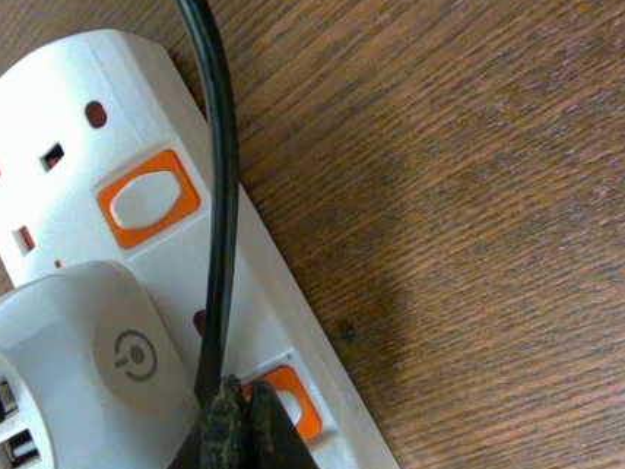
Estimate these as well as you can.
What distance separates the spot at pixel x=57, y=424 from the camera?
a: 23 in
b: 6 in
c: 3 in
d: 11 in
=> c
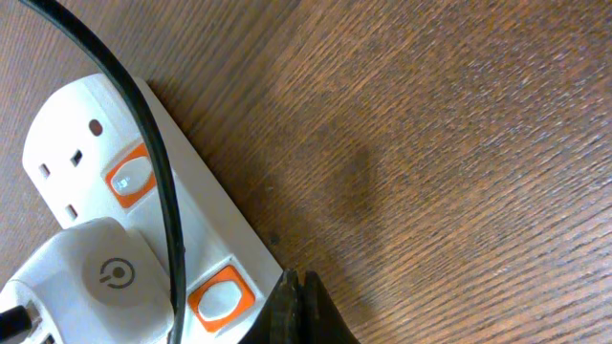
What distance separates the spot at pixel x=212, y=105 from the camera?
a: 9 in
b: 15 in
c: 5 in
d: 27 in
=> c
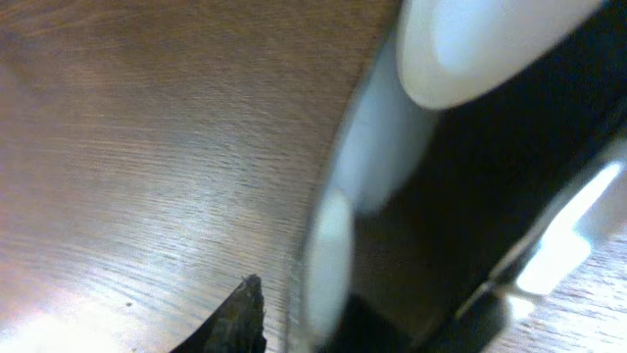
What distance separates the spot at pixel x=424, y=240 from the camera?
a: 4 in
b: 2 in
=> a
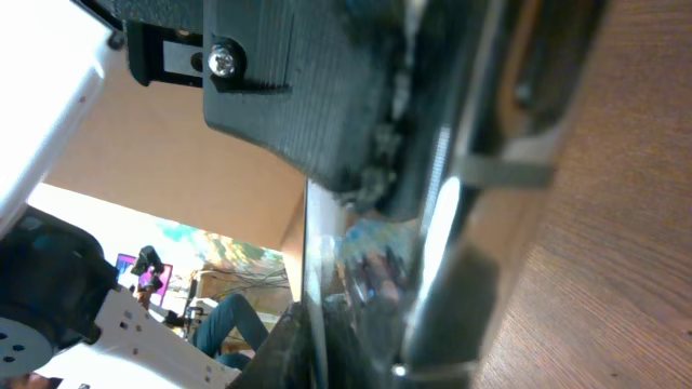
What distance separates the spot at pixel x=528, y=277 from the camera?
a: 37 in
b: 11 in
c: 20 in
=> b
